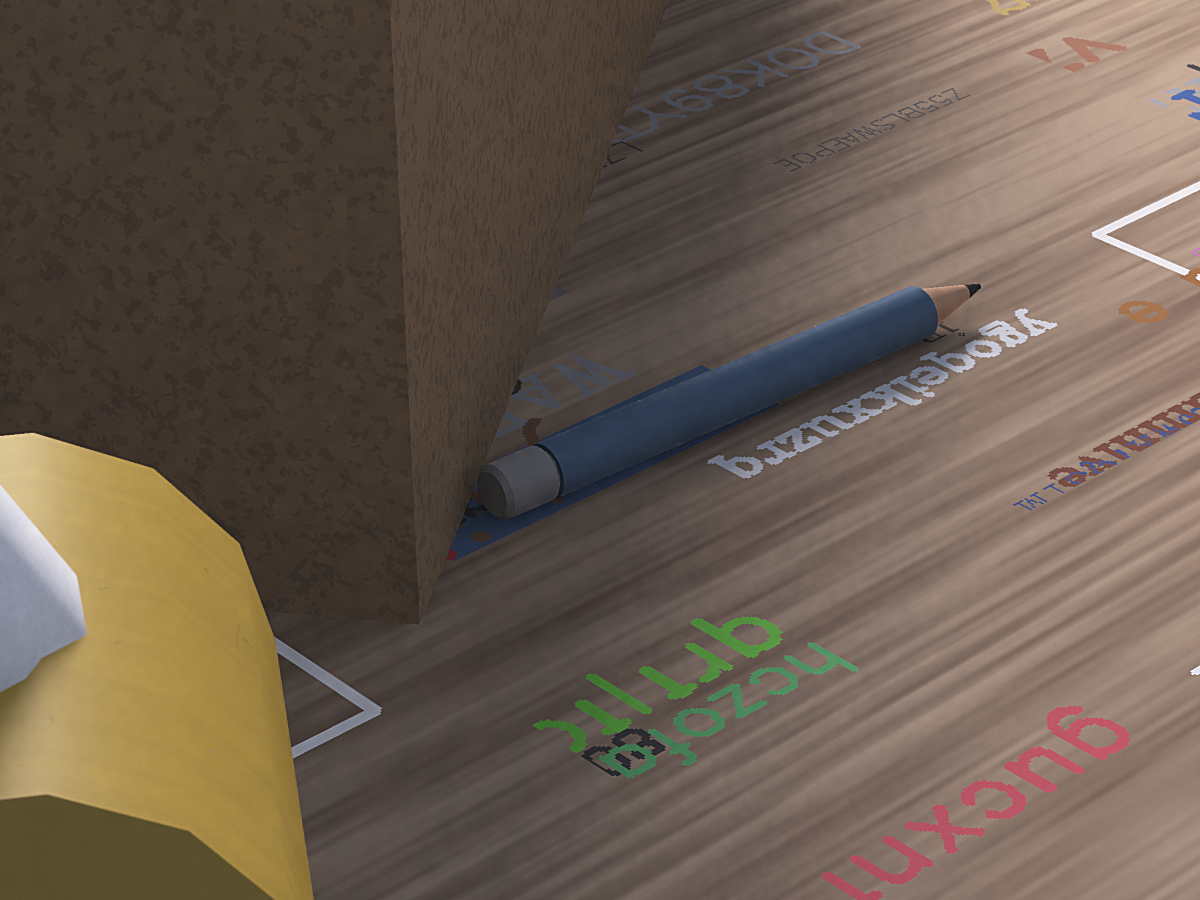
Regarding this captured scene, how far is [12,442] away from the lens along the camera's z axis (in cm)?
31.5

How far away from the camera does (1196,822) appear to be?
488 mm

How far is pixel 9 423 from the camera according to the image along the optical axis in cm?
53.0

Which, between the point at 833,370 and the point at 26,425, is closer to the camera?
the point at 26,425

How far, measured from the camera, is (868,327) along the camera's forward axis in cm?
60.2

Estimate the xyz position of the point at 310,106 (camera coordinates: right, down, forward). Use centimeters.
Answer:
(-4.3, -5.1, 49.2)

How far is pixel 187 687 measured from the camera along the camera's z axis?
0.955 feet

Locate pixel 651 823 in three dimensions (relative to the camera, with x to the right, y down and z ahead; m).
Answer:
(0.008, 0.055, 0.489)

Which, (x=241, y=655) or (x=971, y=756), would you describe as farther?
(x=971, y=756)

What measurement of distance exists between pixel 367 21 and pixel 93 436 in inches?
3.49

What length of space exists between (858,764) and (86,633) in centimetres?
22.9

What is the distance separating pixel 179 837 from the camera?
271mm

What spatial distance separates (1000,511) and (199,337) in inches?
5.57

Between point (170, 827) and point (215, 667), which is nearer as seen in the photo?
point (170, 827)

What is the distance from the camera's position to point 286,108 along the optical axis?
0.493 m

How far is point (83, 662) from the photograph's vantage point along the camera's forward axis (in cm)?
28.6

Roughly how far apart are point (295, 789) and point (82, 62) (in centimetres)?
21.1
